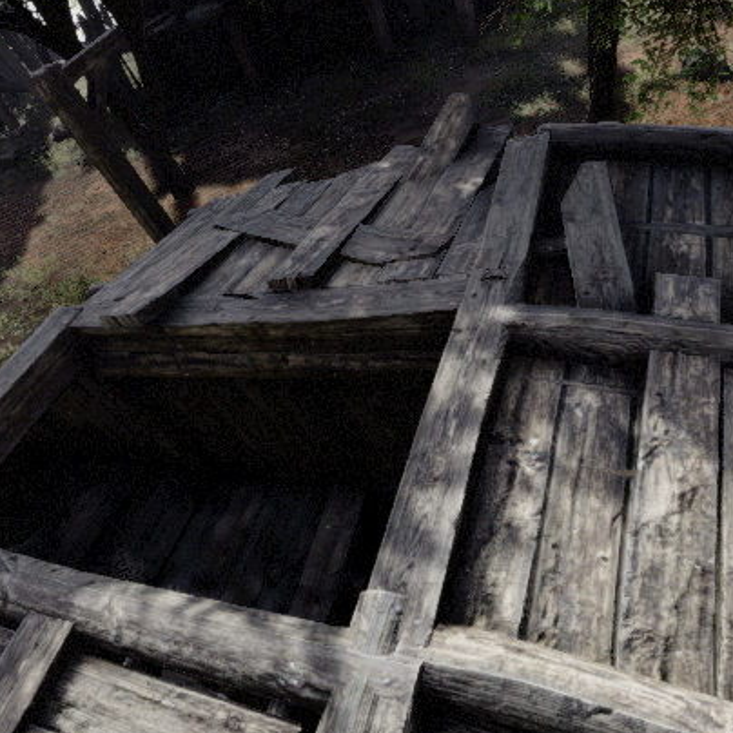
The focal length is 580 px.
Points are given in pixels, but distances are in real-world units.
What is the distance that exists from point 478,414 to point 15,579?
10.4 ft

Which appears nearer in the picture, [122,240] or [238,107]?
[122,240]

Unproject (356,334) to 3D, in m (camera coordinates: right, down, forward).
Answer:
(-0.07, -0.25, 4.59)

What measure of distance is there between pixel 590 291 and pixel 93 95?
6.96 meters

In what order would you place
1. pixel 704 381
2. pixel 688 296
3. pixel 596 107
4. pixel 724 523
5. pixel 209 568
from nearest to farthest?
pixel 724 523 → pixel 704 381 → pixel 688 296 → pixel 209 568 → pixel 596 107

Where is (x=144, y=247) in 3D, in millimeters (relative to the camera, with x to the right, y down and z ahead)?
(-5184, -2804, 13919)

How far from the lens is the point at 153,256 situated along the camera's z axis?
22.4 ft

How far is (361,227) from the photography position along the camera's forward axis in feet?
17.6

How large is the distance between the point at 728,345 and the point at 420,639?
244 cm

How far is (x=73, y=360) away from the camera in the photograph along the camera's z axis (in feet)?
20.2

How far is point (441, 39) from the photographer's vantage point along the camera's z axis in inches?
676

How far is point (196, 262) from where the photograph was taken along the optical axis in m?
5.90

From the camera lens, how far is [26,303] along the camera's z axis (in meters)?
13.9

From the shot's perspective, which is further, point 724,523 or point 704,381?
point 704,381

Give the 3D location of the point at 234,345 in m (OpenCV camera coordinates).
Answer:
(-1.17, -0.19, 5.29)

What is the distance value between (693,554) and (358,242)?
3551mm

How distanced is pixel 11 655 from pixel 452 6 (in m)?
20.5

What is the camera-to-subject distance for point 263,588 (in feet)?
22.4

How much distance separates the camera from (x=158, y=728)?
9.95 feet

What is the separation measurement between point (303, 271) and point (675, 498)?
323 cm

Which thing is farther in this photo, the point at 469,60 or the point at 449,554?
the point at 469,60

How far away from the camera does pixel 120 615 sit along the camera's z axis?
3387 millimetres

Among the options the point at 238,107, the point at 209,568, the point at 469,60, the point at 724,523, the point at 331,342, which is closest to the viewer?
the point at 724,523
